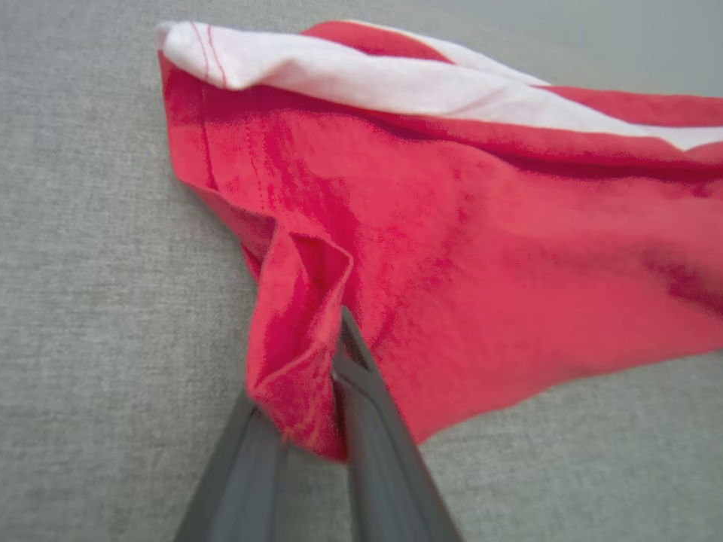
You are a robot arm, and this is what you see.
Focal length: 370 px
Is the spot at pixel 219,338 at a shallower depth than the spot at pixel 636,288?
yes
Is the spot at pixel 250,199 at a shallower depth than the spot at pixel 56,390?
no
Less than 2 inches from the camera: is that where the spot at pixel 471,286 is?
no
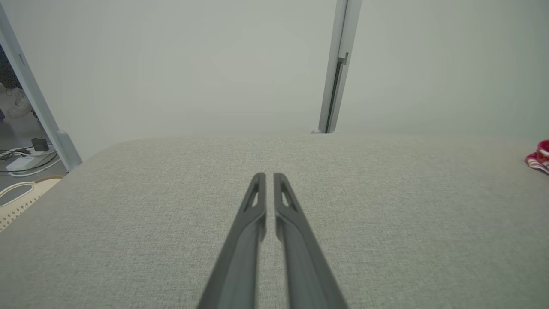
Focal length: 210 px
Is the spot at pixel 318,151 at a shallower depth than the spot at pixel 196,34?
yes
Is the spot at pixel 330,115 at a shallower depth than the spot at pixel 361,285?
no
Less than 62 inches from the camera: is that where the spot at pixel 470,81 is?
yes
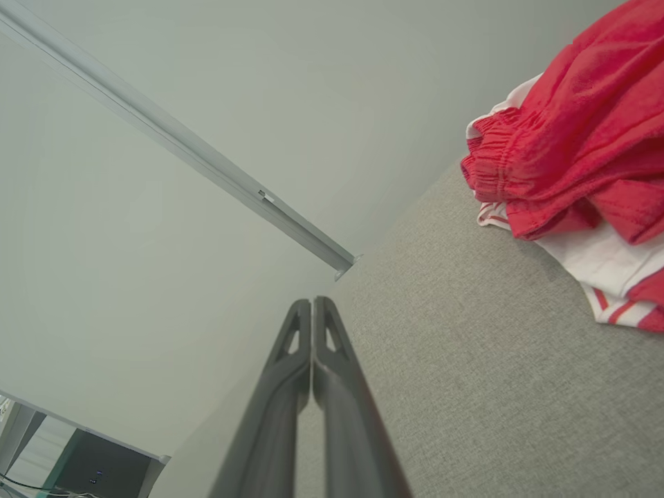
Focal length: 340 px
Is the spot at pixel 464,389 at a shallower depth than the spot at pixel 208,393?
yes
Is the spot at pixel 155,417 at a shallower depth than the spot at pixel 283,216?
no
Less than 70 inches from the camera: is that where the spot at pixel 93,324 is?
yes
